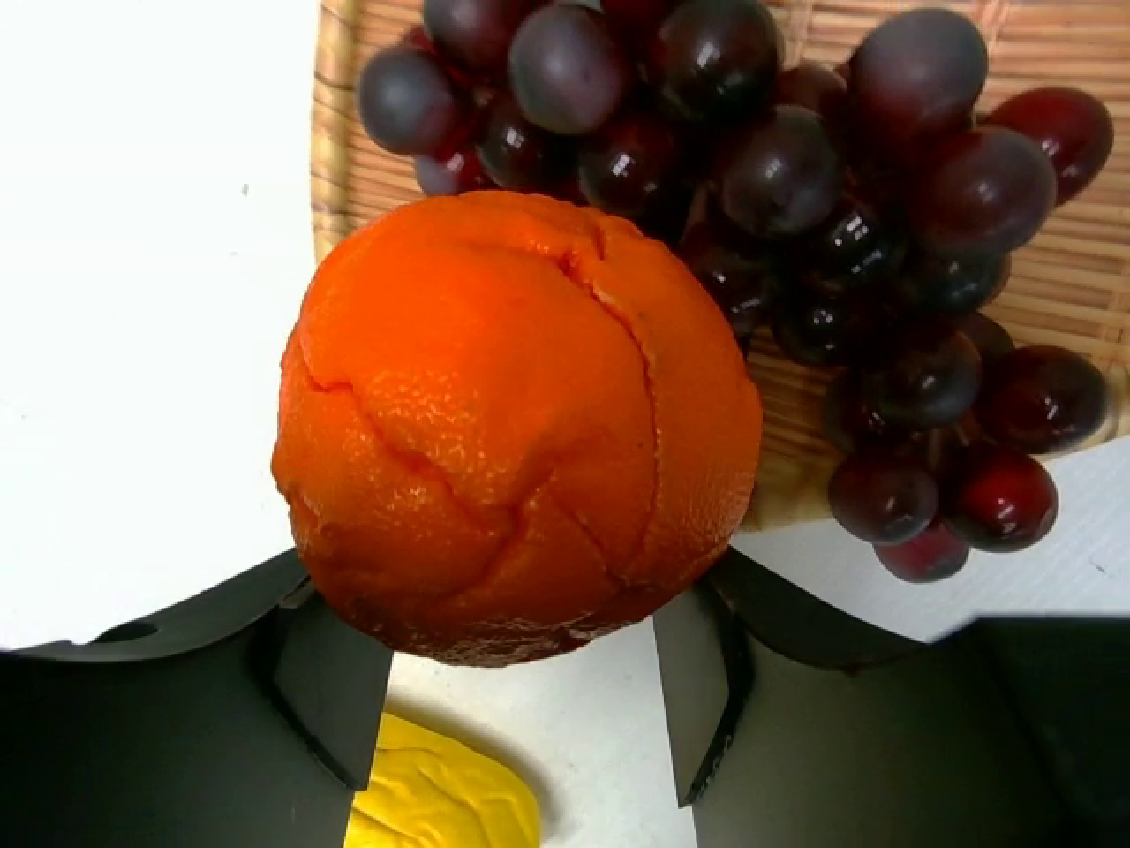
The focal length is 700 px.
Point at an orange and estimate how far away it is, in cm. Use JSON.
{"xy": [519, 407], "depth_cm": 7.6}
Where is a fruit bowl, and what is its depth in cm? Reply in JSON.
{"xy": [1065, 299], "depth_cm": 14.4}
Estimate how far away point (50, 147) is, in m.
0.207
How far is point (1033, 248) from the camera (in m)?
0.148
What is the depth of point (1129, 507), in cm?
18.0
